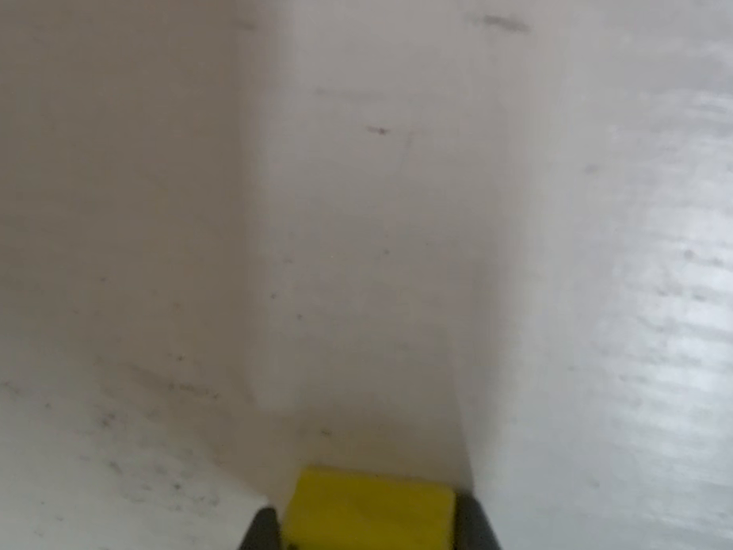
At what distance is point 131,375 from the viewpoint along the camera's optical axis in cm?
10.3

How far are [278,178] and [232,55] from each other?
0.058ft

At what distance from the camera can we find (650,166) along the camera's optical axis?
0.069 m

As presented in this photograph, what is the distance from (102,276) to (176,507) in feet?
0.169

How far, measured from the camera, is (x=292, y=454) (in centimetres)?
10.4

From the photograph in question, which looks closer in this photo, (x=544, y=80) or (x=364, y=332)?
(x=544, y=80)

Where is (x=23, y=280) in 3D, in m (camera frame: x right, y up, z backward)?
(-0.064, -0.001, -0.099)

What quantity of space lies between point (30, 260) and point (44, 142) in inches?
0.90

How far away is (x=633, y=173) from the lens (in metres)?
0.070

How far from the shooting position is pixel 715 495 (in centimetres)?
9.1

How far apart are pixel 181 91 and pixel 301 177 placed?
0.070 feet

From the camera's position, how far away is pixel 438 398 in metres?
0.093

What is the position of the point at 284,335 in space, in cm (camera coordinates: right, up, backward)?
(-1.4, -0.9, -9.3)

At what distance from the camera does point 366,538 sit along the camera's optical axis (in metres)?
0.090

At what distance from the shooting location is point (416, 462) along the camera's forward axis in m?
0.099

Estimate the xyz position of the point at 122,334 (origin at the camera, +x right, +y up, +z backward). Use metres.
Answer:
(-0.045, -0.010, -0.099)

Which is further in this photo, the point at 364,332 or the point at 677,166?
the point at 364,332

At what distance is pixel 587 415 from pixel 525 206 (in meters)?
0.036

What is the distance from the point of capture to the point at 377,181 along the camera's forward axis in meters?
0.077
